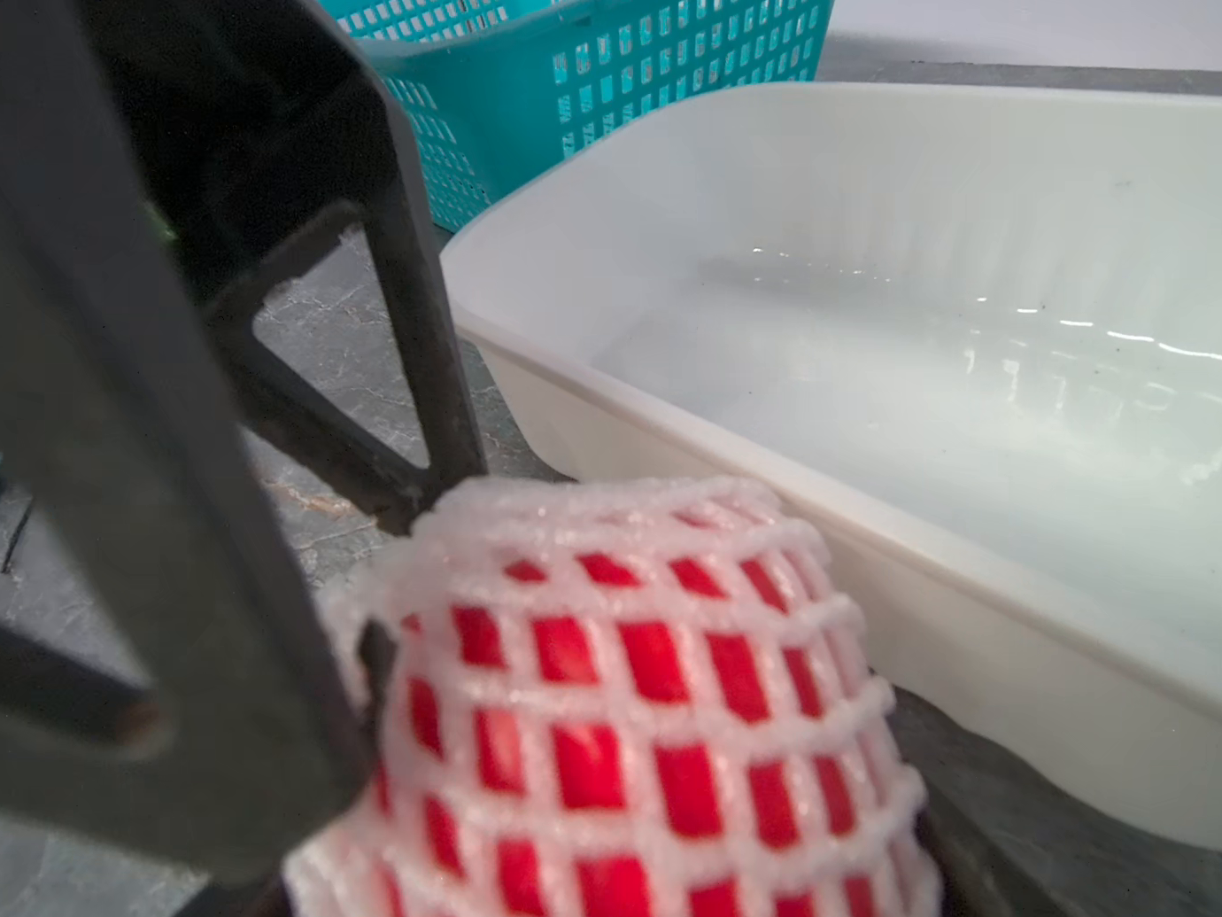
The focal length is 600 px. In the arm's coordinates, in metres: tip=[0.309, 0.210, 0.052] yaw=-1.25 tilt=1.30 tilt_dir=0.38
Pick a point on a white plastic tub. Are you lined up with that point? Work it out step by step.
White plastic tub: at (1069, 334)
Spot straight below the gripper: (619, 794)
Offset right in the picture ~ 0.133 m
Offset up in the picture ~ 0.122 m
Picture right, in the arm's axes = (cos(yaw), sin(yaw)) = (cos(-1.25), sin(-1.25)) = (0.315, -0.949)
Picture up, in the arm's axes = (-sin(yaw), cos(yaw)) = (0.949, 0.315)
Move = offset right * picture right + offset up * picture up = 0.133 * (0.315, -0.949) + 0.122 * (0.949, 0.315) = (0.158, -0.088) m
Target = tip + move = (0.309, 0.210) + (0.158, -0.088) = (0.467, 0.122) m
Distance to move = sqrt(0.158**2 + (-0.088)**2) = 0.181 m
Lined up (within 0.02 m)? 0.181 >= 0.02, so no
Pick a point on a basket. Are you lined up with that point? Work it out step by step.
Basket: at (532, 42)
Spot straight below the gripper: (619, 794)
Offset right in the picture ~ -0.018 m
Offset up in the picture ~ 0.201 m
Picture right, in the arm's axes = (cos(yaw), sin(yaw)) = (cos(-1.25), sin(-1.25)) = (0.315, -0.949)
Picture up, in the arm's axes = (-sin(yaw), cos(yaw)) = (0.949, 0.315)
Move = offset right * picture right + offset up * picture up = -0.018 * (0.315, -0.949) + 0.201 * (0.949, 0.315) = (0.185, 0.080) m
Target = tip + move = (0.309, 0.210) + (0.185, 0.080) = (0.494, 0.290) m
Distance to move = sqrt(0.185**2 + 0.080**2) = 0.202 m
Lined up (within 0.02 m)? 0.202 >= 0.02, so no
